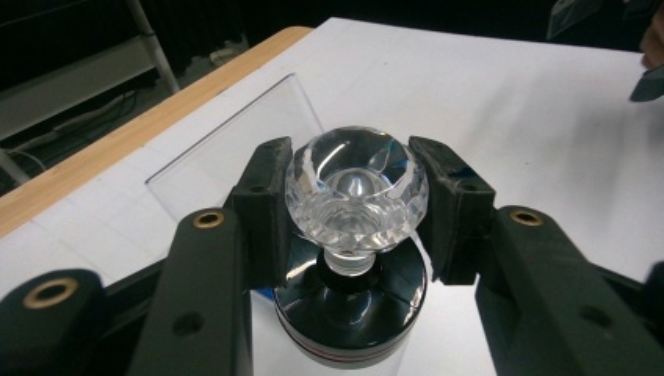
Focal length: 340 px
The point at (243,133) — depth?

235mm

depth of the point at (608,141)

310mm

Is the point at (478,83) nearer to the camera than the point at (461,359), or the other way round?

The point at (461,359)

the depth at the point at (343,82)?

436mm

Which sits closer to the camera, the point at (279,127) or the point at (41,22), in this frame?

The point at (279,127)

